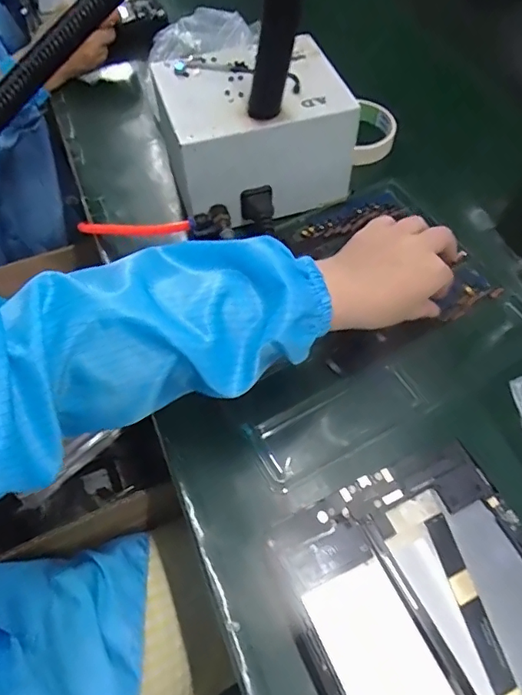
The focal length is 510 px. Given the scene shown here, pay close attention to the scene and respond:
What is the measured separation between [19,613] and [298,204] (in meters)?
0.440

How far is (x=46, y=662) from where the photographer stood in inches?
16.18

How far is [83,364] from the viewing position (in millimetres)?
284

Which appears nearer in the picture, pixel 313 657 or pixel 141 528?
pixel 313 657

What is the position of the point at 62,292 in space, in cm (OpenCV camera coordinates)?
(-11.2, -3.1, 28.7)

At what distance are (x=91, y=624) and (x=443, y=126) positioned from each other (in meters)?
1.723

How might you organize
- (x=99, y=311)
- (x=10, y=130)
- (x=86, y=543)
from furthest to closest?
(x=10, y=130) → (x=86, y=543) → (x=99, y=311)

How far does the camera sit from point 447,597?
0.300 meters

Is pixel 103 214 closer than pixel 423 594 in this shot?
No

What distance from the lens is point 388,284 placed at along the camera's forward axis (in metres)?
0.347

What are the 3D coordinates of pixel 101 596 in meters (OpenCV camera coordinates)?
(-0.152, 0.238, 0.486)

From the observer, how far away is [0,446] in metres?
0.241

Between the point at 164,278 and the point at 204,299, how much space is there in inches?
1.29

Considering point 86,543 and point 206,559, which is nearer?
point 206,559

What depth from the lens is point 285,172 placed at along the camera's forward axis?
1.510 feet

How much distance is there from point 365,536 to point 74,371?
20.2 centimetres

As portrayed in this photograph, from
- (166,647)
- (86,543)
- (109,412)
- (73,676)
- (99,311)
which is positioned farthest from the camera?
(86,543)

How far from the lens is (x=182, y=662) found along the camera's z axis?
1.629ft

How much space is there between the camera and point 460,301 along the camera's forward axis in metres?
0.443

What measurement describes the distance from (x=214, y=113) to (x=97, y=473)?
1.762ft

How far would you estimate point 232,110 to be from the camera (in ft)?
1.380

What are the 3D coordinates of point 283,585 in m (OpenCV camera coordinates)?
(0.014, 0.143, 0.304)
